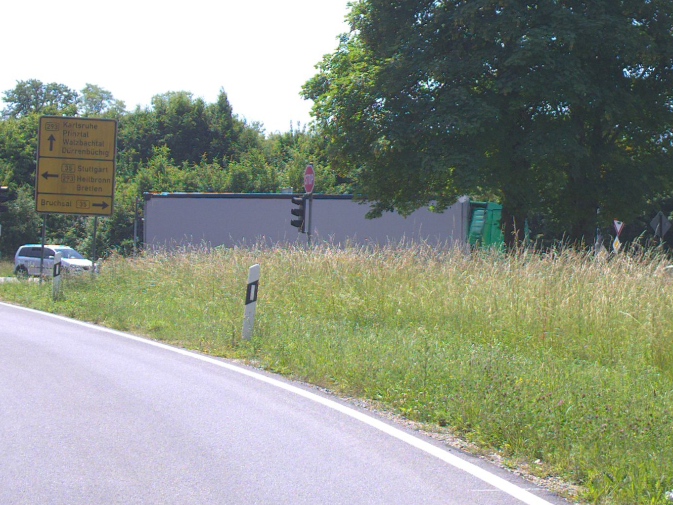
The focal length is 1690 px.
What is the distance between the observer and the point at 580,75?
3686cm

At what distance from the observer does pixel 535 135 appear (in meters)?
38.4

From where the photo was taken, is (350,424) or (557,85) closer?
(350,424)

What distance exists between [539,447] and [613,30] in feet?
90.2

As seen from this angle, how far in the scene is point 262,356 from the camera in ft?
62.9

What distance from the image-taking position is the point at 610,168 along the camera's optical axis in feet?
132

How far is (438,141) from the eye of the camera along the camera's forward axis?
37.6 meters

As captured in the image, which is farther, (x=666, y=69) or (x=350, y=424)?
(x=666, y=69)

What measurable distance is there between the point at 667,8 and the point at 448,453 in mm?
29294

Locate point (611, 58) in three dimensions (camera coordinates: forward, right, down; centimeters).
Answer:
(3991, 648, -454)

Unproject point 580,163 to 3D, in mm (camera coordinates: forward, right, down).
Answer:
(45499, 6561, -2378)

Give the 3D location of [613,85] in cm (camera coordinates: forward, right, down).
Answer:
(3847, 629, -377)

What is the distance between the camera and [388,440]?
1159cm

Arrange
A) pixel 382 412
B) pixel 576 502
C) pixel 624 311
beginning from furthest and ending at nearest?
pixel 624 311
pixel 382 412
pixel 576 502

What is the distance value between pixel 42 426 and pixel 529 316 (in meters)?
8.82

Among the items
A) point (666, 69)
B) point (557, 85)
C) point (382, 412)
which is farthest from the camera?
point (666, 69)

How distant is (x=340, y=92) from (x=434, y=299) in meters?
16.3

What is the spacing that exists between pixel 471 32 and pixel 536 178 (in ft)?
11.8

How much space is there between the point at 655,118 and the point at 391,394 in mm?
27767

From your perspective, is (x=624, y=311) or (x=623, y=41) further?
(x=623, y=41)

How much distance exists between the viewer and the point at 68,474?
10185mm

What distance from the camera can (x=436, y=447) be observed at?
444 inches

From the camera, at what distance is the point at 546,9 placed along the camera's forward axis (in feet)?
126
